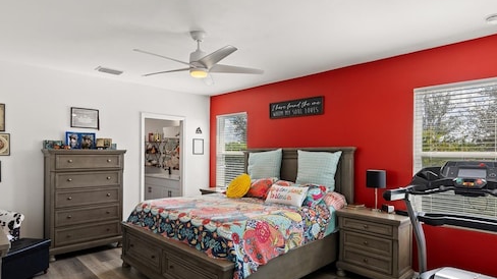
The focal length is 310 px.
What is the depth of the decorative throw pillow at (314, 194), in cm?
373.0
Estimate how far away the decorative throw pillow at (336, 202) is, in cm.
386.3
